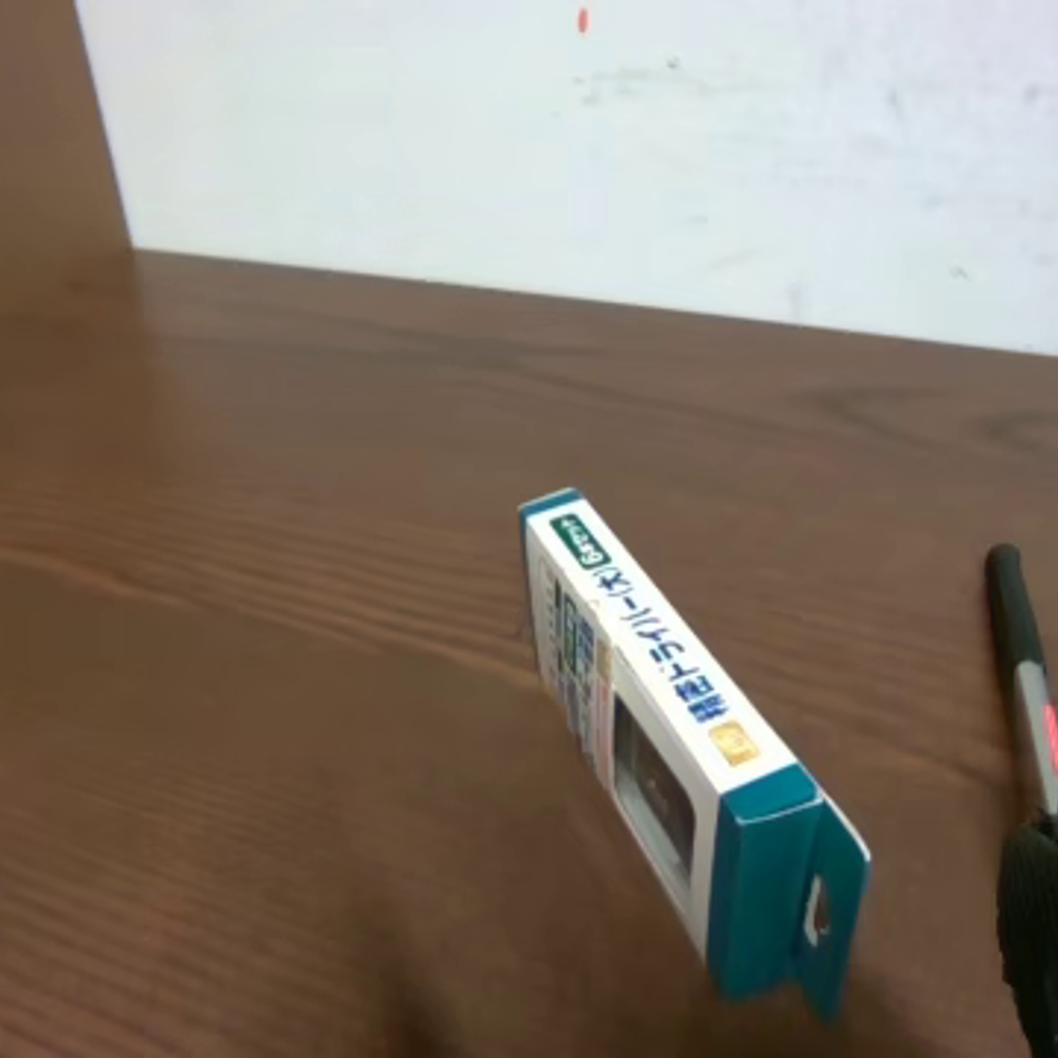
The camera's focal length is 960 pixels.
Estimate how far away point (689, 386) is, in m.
0.54
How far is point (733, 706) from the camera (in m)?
0.23
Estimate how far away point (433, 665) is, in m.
0.35
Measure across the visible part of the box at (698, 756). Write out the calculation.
Actual size ~ 15.8 cm
Edges: (550, 494), (836, 997)
Apparent size = sqrt((836 - 550)**2 + (997 - 494)**2) = 579 px
